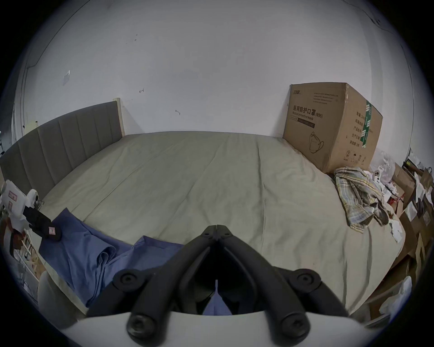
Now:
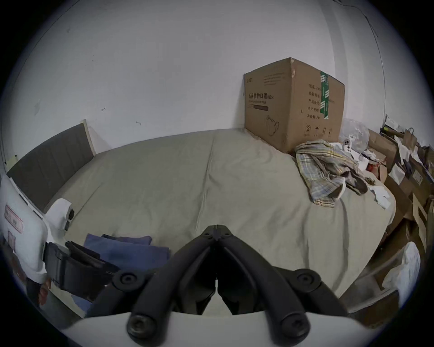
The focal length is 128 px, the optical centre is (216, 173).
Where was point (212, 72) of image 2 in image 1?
[261, 76]
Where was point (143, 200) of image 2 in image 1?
[194, 199]
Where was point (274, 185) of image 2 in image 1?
[321, 205]
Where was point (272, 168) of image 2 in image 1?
[316, 187]
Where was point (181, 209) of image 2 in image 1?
[241, 217]
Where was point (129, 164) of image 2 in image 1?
[168, 153]
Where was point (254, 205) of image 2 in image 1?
[307, 223]
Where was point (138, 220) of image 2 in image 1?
[191, 223]
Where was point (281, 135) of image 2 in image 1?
[324, 155]
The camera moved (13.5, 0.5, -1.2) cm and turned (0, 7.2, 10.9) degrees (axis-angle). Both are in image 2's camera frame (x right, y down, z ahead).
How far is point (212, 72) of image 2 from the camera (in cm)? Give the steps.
Match in image 1: (261, 76)
Lens distortion: too large to triangulate
Estimated depth ≈ 81.9 cm
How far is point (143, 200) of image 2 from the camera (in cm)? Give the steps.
Match in image 1: (194, 199)
Lens distortion: too large to triangulate
Estimated depth ≈ 34.9 cm
